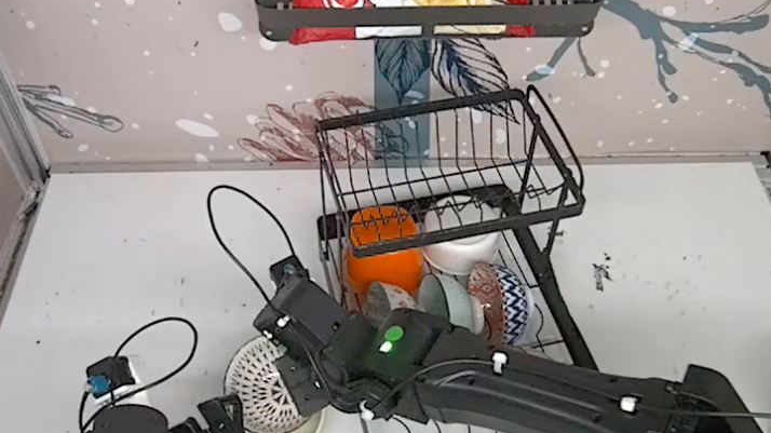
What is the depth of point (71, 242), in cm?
114.6
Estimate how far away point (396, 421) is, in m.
0.62
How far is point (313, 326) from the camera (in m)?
0.65
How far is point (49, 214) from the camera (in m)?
1.20
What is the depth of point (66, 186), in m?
1.23
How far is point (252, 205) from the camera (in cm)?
69.5
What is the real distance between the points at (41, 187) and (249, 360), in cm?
58.3
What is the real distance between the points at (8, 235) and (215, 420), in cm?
65.5
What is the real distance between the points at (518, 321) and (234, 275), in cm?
43.1
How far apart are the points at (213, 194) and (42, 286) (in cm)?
55.6
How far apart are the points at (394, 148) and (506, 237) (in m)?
0.26
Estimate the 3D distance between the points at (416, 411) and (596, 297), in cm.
56.2
